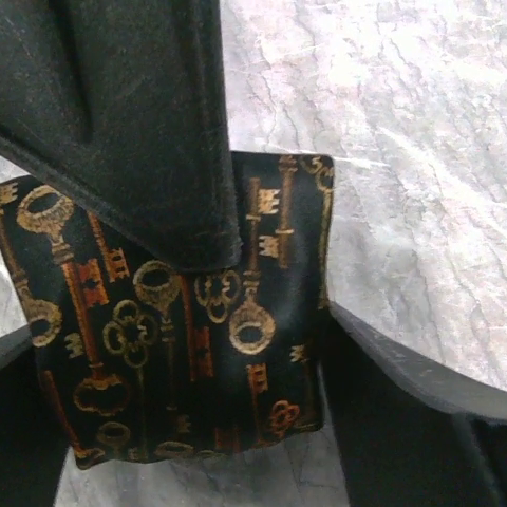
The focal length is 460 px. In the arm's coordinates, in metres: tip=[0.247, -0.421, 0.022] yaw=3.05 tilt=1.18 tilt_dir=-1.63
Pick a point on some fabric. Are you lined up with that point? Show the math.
Fabric: pixel (177, 353)
Going straight down, the gripper lands at: (206, 309)
Gap right in the picture ≈ 0.002 m
Gap up in the picture ≈ -0.019 m
Picture right, in the arm's axes = (cos(yaw), sin(yaw)) = (cos(3.05), sin(3.05)) = (-0.996, 0.091)
Picture up, in the arm's axes = (-sin(yaw), cos(yaw)) = (-0.091, -0.996)
Move = gap right × picture right + gap up × picture up = 0.002 × (-0.996, 0.091) + (-0.019) × (-0.091, -0.996) = (0.000, 0.019) m
Goal = tip + move = (0.247, -0.421) + (0.000, 0.019) = (0.247, -0.402) m
Length of the move = √(0.000² + 0.019²) = 0.019 m
Lined up (within 0.02 m)? 0.019 < 0.02, so yes
